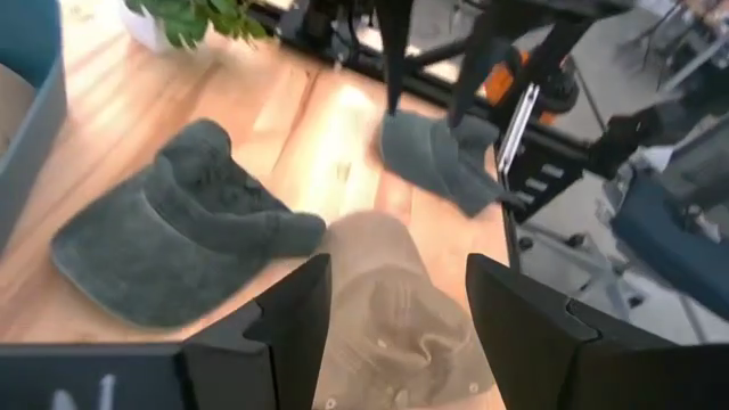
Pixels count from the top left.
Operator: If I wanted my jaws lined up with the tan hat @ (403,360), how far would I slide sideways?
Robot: 0.8 in to the right
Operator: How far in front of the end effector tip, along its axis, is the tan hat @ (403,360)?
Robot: about 6.1 in
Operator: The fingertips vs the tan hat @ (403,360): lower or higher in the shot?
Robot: higher
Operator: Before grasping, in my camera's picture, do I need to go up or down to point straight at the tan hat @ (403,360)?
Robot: down
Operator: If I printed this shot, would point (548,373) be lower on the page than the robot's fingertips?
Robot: yes
